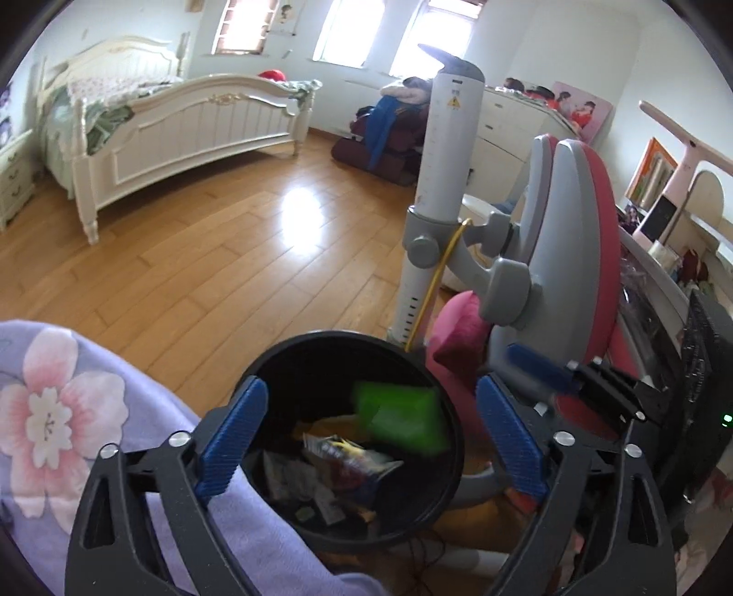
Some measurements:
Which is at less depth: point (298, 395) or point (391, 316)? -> Looks like point (298, 395).
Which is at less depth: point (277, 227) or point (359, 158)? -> Looks like point (277, 227).
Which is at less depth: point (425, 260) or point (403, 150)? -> Looks like point (425, 260).
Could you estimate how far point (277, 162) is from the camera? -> It's 1.9 m away.
